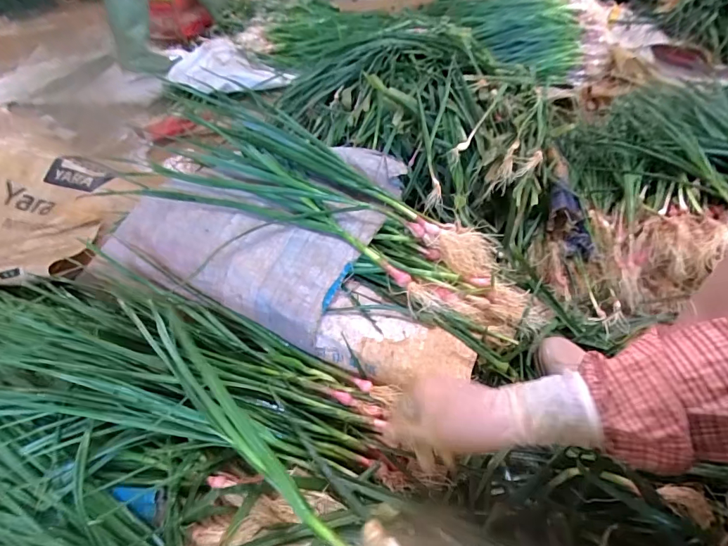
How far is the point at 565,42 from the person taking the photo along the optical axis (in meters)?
1.230

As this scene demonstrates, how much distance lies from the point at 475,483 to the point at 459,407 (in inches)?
6.11

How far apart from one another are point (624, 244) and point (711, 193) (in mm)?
144

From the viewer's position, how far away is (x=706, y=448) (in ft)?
0.977

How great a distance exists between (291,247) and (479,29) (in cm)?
107.1

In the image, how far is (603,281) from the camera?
0.696m

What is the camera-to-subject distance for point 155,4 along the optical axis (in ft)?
5.559

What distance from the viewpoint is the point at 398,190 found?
0.674 metres

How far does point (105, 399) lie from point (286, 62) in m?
1.354

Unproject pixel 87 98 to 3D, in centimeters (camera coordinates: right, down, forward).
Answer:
(-95.2, -60.2, 140.8)

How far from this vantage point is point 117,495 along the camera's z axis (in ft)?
1.321

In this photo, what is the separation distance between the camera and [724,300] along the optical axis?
407 mm

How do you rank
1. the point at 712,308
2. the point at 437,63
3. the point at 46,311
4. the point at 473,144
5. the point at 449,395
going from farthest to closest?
the point at 437,63
the point at 473,144
the point at 46,311
the point at 712,308
the point at 449,395

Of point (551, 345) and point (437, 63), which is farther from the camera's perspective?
point (437, 63)

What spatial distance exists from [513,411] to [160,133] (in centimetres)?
119.8

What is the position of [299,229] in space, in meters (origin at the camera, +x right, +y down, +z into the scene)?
(-0.089, -0.060, 0.564)

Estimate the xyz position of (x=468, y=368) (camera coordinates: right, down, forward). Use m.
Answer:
(0.125, 0.113, 0.486)

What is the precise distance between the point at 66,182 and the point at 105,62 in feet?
2.645

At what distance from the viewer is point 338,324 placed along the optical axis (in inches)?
20.00

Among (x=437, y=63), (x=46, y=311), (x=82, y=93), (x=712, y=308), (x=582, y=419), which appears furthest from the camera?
(x=82, y=93)

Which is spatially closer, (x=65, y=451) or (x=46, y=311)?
(x=65, y=451)

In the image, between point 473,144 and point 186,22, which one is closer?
point 473,144

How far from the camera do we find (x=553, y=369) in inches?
22.65
